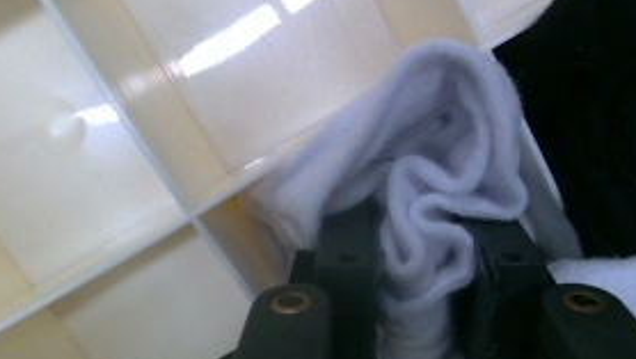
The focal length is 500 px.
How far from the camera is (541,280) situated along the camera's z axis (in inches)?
2.61

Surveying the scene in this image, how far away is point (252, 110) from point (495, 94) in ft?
0.24

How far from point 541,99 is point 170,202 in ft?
0.30

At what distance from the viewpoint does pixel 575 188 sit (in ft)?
0.28

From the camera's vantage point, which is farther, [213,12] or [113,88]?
[213,12]

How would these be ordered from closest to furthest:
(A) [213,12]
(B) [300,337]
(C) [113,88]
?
1. (B) [300,337]
2. (C) [113,88]
3. (A) [213,12]

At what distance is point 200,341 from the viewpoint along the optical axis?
0.14 metres

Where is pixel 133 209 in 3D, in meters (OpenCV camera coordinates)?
(-0.046, 0.008, 0.130)

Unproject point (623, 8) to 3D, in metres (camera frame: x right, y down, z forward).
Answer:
(0.047, -0.027, 0.073)

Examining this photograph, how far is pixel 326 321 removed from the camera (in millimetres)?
62

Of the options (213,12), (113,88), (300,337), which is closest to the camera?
(300,337)

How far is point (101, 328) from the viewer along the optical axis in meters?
0.13

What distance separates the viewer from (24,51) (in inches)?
4.85

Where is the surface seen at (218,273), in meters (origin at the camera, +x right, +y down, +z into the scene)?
(-0.026, 0.025, 0.134)

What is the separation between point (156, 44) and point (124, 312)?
0.07 meters

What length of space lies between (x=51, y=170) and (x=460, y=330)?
0.10 m

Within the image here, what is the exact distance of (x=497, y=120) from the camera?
71mm

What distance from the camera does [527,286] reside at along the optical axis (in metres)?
0.07

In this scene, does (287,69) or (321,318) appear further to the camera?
(287,69)

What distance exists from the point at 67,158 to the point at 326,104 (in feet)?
0.21

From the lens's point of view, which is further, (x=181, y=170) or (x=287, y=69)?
(x=287, y=69)

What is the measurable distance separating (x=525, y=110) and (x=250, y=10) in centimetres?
7.5

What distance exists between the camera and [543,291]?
6.6 cm
